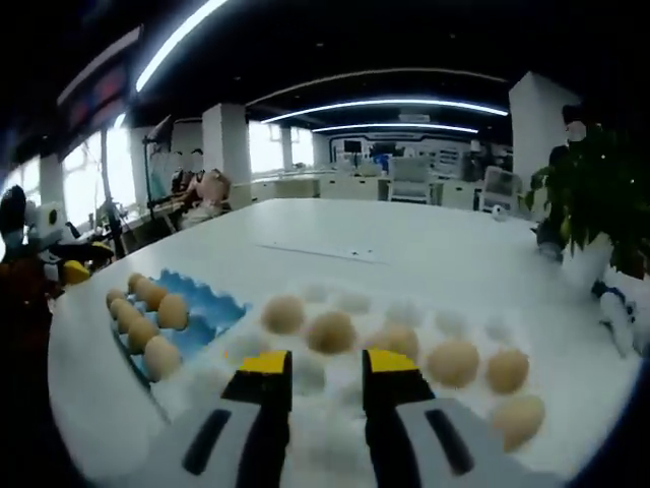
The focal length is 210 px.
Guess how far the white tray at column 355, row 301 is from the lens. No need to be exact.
0.22 m
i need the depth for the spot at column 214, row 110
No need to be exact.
3.11 m
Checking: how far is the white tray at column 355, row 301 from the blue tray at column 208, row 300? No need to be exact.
0.19 m
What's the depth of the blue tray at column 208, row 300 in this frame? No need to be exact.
0.24 m
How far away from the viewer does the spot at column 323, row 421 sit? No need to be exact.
0.10 m
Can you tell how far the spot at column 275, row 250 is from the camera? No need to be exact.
0.45 m
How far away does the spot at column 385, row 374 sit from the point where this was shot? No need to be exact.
0.07 m
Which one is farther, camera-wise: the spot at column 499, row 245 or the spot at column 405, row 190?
the spot at column 405, row 190
